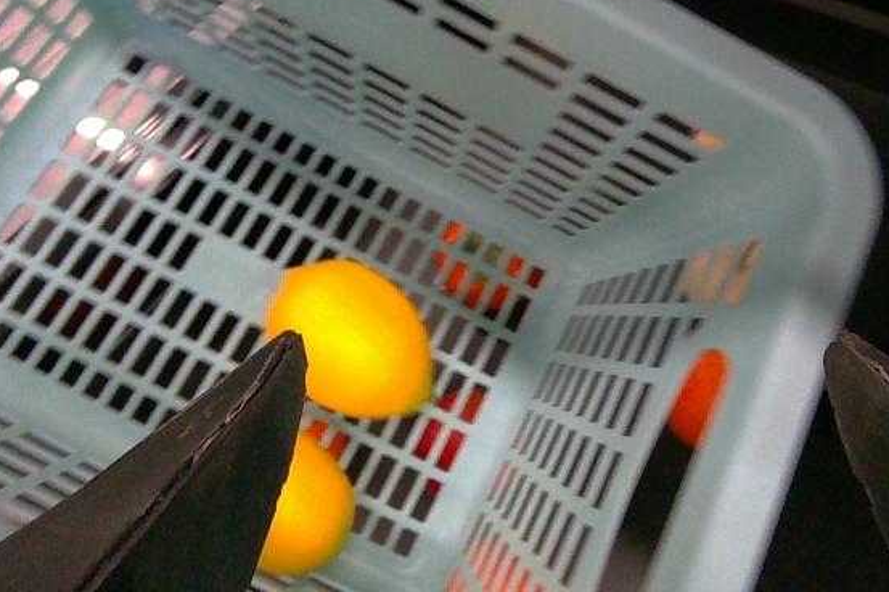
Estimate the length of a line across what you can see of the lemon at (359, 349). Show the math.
Real span ~ 9.1 cm
Endpoints: (300, 267), (406, 413)
Apparent span = sqrt((406 - 300)**2 + (413 - 267)**2) = 180 px
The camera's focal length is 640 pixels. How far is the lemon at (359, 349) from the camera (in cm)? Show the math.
Depth = focal length * real span / apparent span = 640 * 9.1 / 180 = 32.4 cm
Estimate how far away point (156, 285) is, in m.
0.353
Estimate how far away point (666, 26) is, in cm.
20.1
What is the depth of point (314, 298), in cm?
31.3
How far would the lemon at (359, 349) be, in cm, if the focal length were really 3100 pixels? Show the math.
Depth = focal length * real span / apparent span = 3100 * 9.1 / 180 = 156.7 cm
